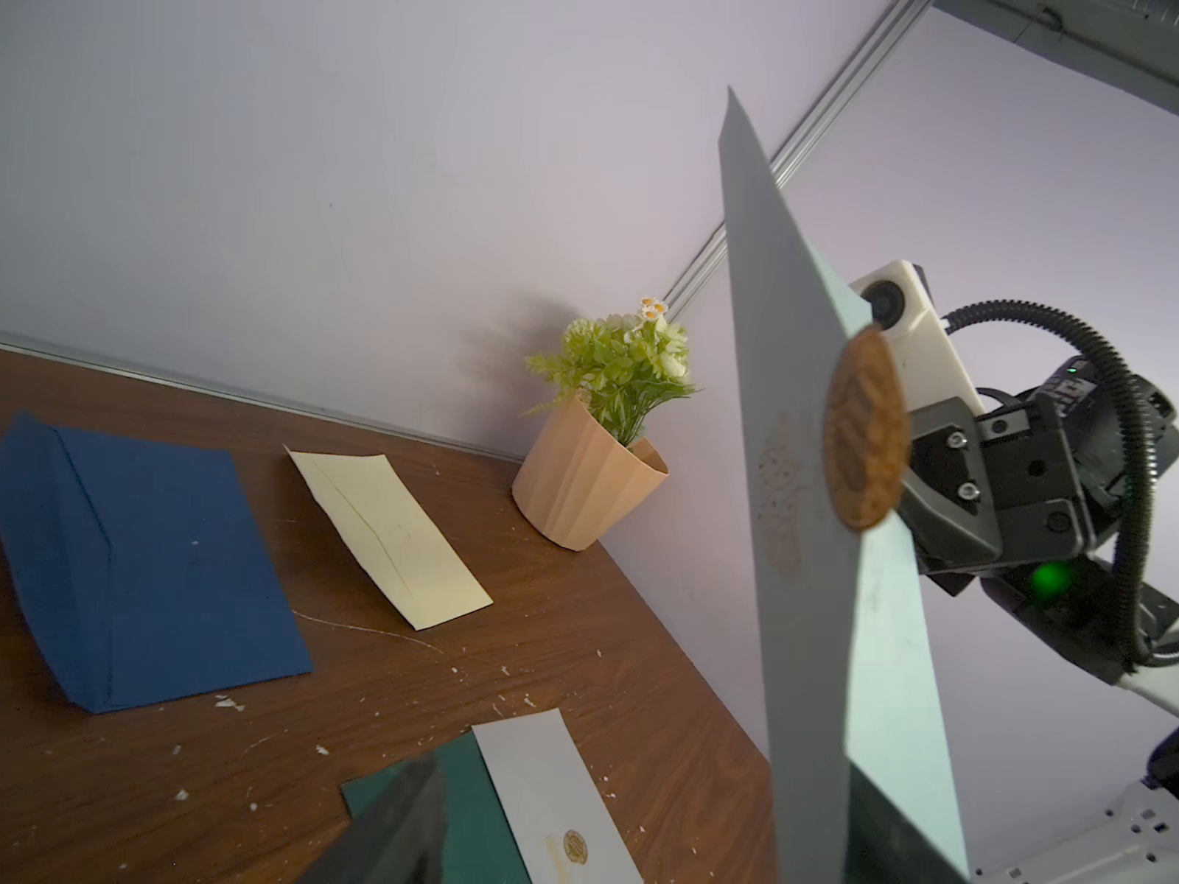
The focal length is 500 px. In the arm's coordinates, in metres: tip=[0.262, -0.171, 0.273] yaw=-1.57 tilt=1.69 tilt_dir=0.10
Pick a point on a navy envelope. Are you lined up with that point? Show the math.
Navy envelope: at (146, 566)
Where the gripper would land, going straight down: below the image
Error right in the image ≈ -0.197 m
Error up in the image ≈ 0.211 m
Image right, in the arm's axes = (cos(yaw), sin(yaw)) = (cos(-1.57), sin(-1.57)) = (0.001, -1.000)
Image up, in the arm's axes = (-sin(yaw), cos(yaw)) = (1.000, 0.001)
Move = error right × image right + error up × image up = -0.197 × (0.001, -1.000) + 0.211 × (1.000, 0.001) = (0.211, 0.197) m
New position = tip + move = (0.262, -0.171) + (0.211, 0.197) = (0.473, 0.026) m
Length of the move = √(0.211² + 0.197²) = 0.289 m
Lined up (within 0.02 m)? 0.289 ≥ 0.02, so no
